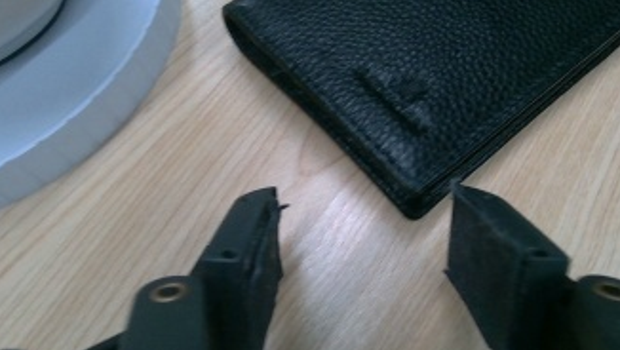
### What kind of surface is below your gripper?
It is a light, wood-grain surface.

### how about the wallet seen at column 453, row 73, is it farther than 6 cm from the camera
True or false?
true

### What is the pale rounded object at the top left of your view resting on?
It is resting on a thick, round grey disc.

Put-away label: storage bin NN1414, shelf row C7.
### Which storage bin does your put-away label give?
The label gives storage bin NN1414.

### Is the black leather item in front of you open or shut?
Folded shut

